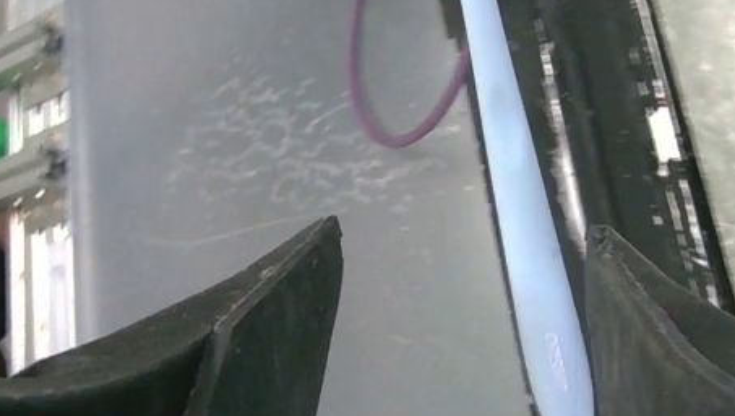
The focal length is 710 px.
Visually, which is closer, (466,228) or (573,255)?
(573,255)

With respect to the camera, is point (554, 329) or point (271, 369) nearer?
point (271, 369)

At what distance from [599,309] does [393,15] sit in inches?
15.37

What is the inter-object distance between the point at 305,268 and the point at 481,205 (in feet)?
1.036

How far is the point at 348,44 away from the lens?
0.499 metres

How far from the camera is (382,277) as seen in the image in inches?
18.31

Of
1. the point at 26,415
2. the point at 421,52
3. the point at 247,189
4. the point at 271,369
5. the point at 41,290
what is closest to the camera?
the point at 26,415

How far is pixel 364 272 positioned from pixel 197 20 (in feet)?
0.869

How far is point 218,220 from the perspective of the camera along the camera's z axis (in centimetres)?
55.3

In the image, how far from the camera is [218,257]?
21.60 inches

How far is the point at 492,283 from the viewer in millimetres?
420

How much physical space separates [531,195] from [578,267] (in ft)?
0.822

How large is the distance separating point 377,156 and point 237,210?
125 mm

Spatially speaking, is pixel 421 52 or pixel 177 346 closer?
pixel 177 346

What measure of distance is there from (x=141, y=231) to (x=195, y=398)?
0.539m

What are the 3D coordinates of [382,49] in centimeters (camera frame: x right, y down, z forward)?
(1.1, -10.9, 48.3)

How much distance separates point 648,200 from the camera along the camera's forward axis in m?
0.374

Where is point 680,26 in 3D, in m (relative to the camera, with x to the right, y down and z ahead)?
(0.178, -0.103, 0.372)

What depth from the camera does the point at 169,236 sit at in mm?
580

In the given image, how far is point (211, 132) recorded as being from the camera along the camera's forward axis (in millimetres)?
567

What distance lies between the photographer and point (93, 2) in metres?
0.673

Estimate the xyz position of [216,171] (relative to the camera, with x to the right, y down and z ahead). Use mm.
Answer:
(-112, -29, 560)

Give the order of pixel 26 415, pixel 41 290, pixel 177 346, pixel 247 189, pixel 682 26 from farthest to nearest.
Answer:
pixel 41 290 > pixel 247 189 > pixel 682 26 > pixel 177 346 > pixel 26 415
